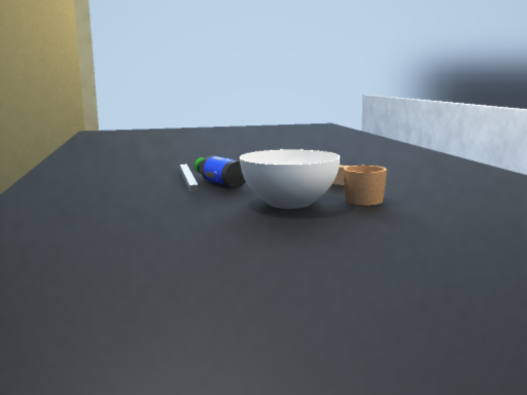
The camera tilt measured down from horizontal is 13°.
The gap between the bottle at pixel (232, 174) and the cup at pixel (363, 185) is 19.2 cm.
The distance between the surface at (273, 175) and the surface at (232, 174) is 20.2 cm.
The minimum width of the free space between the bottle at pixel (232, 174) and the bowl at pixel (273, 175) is 7.8 cm.
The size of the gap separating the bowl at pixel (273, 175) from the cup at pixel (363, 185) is 1.2 cm.
